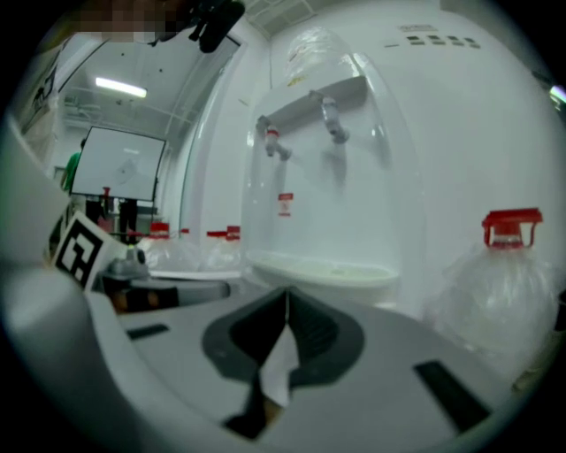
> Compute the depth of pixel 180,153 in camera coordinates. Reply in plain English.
That's 240.0 cm.
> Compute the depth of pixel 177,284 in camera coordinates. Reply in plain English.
That's 10.0 cm.
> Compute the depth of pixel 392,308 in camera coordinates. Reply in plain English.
That's 10.4 cm.
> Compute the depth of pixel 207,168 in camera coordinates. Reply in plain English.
That's 58.9 cm.
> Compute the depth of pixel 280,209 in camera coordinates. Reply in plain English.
That's 24.3 cm.
